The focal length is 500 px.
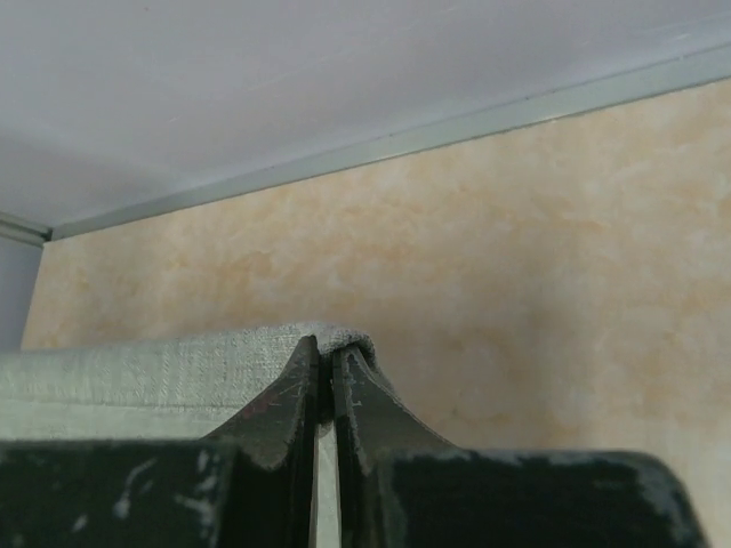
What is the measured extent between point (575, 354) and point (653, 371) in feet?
0.137

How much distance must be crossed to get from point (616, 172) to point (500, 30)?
0.116m

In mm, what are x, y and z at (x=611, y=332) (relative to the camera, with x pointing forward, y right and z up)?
(299, 146, -35)

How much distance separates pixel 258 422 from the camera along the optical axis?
82 millimetres

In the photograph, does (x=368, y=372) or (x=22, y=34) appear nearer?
(x=368, y=372)

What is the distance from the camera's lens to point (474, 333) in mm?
342

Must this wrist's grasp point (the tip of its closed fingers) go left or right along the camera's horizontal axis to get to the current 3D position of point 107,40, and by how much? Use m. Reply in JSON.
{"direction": "left", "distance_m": 0.171}

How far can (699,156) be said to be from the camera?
298 mm

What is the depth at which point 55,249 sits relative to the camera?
69.5 cm

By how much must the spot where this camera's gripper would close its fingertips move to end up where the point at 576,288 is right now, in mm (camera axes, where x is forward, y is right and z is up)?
(167, 143, 12)

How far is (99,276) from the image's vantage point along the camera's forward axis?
61.3 cm

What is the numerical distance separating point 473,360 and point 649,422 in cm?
10.6

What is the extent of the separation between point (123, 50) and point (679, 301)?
0.399m

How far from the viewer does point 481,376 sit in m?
0.332

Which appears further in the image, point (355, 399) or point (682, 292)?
point (682, 292)

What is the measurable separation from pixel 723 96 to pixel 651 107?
0.120ft

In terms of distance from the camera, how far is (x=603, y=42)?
317 millimetres

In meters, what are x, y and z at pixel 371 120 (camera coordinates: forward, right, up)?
(0.412, 0.005, 0.128)

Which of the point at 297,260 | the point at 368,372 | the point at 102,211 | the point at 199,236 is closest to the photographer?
the point at 368,372

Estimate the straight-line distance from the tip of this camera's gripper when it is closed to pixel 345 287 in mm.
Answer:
260

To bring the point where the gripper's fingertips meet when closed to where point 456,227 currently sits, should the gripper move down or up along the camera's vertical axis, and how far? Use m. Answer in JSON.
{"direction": "up", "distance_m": 0.056}

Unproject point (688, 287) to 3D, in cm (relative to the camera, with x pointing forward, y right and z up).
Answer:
(28.4, 18.2, -0.7)

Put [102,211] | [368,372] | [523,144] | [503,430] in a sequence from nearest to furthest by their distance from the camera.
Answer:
[368,372] < [503,430] < [523,144] < [102,211]

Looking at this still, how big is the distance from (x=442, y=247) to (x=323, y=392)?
0.282 meters

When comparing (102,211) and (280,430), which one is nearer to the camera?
(280,430)

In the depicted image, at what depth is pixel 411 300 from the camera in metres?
0.373

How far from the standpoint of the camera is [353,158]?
0.441m
